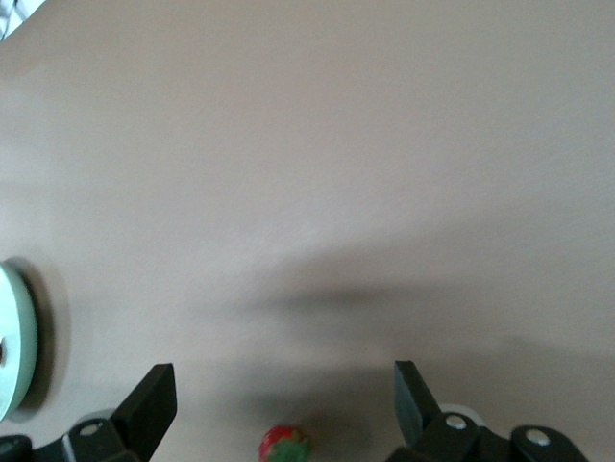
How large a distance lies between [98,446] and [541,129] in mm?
224

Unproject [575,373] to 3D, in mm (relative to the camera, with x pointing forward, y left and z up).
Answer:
(177, -127, -68)

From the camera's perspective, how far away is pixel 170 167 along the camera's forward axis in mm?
318

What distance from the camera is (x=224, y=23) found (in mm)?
295

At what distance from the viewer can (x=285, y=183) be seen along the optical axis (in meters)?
0.26

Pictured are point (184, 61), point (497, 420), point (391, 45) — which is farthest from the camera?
point (184, 61)

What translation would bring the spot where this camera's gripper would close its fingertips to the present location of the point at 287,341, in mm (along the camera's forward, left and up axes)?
(91, 4, -15)

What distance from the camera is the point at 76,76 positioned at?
393mm

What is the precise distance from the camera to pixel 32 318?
1.314ft

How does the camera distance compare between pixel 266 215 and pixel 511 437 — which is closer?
pixel 511 437

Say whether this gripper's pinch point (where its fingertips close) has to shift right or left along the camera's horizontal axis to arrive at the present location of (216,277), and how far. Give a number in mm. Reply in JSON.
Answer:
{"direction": "left", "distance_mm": 61}

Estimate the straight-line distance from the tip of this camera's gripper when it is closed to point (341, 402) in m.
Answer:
0.09

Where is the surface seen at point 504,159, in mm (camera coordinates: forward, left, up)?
(196, -103, 39)

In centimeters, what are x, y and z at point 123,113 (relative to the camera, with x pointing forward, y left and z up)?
(35.2, 17.8, 11.4)

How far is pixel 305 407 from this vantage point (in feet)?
0.81

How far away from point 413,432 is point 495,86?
0.582ft

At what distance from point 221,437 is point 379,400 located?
0.13 metres

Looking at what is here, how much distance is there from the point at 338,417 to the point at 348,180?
150 millimetres

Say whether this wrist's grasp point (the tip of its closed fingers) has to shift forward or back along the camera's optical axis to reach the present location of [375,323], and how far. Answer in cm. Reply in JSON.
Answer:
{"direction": "forward", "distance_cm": 6.2}

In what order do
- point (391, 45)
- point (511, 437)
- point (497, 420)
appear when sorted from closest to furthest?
point (511, 437) → point (497, 420) → point (391, 45)

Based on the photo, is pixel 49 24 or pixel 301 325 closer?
pixel 301 325

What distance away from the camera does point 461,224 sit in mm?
205

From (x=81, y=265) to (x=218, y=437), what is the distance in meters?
0.23

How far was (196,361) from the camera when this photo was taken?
0.29 metres

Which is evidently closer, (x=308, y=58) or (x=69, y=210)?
(x=308, y=58)

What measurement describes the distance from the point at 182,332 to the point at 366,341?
0.16 meters

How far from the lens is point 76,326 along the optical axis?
14.81 inches
